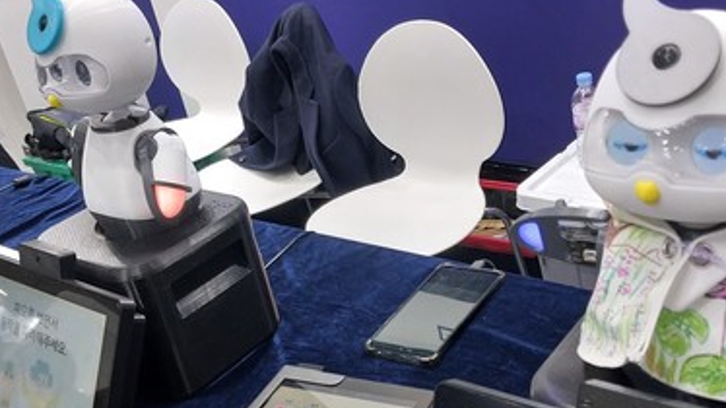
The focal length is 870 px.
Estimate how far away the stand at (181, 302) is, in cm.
89.7
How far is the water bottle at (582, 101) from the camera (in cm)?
189.0
